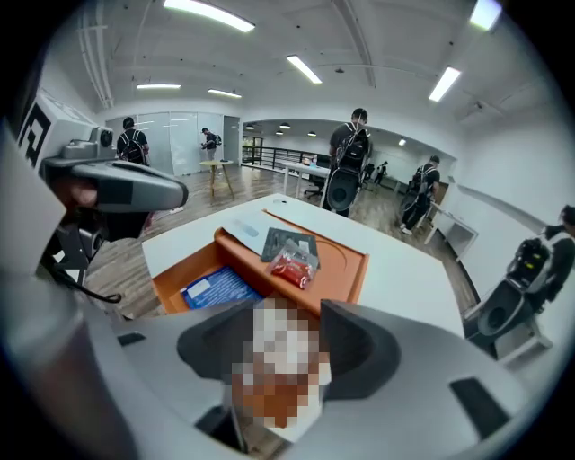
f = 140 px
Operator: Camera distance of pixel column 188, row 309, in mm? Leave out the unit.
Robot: 165
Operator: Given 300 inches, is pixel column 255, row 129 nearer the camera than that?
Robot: yep
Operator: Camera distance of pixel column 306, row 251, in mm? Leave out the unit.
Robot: 218
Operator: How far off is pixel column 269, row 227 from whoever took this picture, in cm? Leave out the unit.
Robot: 24.8
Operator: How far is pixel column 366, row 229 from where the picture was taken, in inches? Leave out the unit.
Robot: 18.3
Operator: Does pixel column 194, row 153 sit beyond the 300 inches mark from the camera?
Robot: nope
